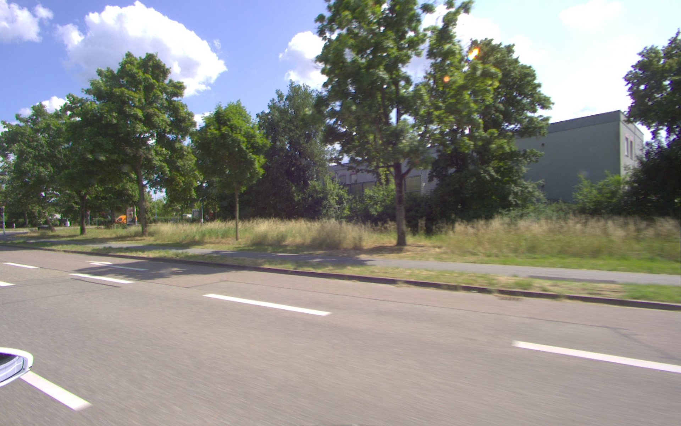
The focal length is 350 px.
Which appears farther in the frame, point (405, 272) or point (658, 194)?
point (658, 194)

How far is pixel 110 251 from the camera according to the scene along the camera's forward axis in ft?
56.2

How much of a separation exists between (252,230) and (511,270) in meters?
17.4

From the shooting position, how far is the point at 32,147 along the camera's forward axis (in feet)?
95.3

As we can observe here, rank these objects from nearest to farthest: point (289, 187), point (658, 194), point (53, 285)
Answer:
1. point (53, 285)
2. point (658, 194)
3. point (289, 187)

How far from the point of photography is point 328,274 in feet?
32.6

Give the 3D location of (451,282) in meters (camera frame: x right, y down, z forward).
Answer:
(2.65, 1.44, 8.35)

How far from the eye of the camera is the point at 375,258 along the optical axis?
43.0 feet

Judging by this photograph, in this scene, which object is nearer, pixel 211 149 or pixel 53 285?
pixel 53 285

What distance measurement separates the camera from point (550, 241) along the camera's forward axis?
12.4m

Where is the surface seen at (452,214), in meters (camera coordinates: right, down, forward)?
(7.58, -0.29, 23.72)

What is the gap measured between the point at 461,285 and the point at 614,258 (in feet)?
21.1

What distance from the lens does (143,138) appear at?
87.1 ft

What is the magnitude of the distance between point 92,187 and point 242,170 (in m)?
13.2

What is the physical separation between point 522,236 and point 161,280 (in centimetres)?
1230

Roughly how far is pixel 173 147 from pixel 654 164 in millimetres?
32373

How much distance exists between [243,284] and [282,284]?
3.18 feet

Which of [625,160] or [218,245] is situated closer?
[218,245]

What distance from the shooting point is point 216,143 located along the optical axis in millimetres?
18408

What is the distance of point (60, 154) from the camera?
27.9 meters

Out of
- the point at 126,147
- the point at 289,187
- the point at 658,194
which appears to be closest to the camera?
the point at 658,194

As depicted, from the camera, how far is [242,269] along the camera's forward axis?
1170cm

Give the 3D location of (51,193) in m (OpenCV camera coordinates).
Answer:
(-31.31, -2.72, 37.74)
